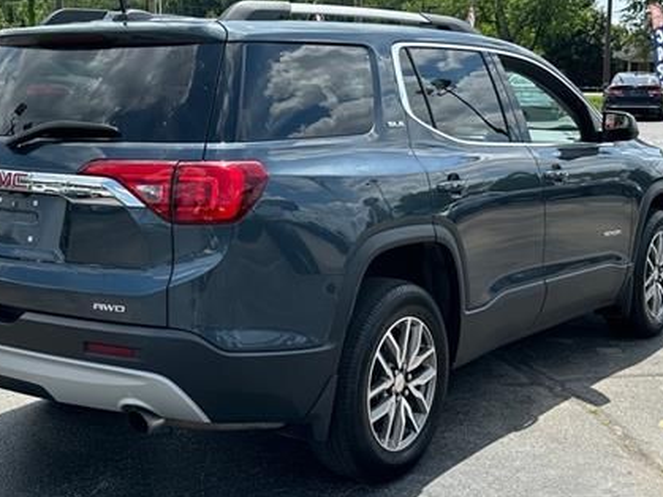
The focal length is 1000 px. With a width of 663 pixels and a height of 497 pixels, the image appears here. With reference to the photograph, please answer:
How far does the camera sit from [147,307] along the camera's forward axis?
131 inches

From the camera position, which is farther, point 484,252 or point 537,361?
point 537,361

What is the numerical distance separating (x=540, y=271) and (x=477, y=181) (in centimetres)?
79

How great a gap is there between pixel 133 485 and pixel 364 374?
3.53ft

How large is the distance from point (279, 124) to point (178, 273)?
68 cm

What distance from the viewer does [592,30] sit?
6986cm

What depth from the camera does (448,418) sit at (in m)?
4.81

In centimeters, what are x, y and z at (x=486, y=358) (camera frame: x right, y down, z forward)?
(89, 63, 582)

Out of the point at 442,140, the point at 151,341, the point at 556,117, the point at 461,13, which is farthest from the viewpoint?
the point at 461,13

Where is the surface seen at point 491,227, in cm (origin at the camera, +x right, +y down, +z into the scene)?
(72, -10, 453)

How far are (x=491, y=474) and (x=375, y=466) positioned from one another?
1.77ft

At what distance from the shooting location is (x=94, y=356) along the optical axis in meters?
3.39

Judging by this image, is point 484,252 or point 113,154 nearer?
point 113,154

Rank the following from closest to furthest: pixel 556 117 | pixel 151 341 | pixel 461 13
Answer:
pixel 151 341
pixel 556 117
pixel 461 13

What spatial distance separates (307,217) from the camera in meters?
3.52

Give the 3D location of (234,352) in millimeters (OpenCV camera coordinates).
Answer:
(-329, 353, 3388)

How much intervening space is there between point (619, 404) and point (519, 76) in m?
1.72

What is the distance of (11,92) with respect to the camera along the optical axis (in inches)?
153

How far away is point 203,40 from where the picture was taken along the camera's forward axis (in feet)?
11.6

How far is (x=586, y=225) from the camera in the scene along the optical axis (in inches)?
210

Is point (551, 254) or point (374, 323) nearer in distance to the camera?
point (374, 323)

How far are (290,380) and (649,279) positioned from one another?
3.36 meters

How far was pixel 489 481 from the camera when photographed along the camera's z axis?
13.4ft
